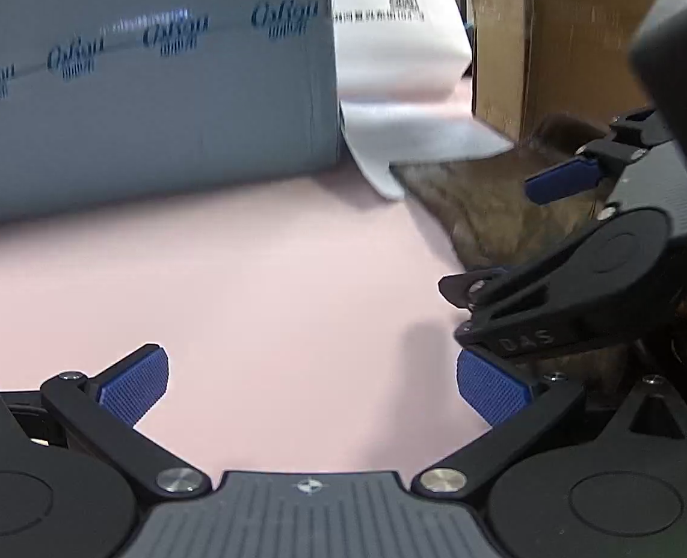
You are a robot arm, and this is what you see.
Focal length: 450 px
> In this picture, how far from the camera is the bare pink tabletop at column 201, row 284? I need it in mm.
275
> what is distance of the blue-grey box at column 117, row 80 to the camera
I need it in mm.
308
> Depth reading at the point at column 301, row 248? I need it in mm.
306
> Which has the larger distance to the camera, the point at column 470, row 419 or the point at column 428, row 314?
point at column 428, row 314
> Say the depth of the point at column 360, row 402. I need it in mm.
201
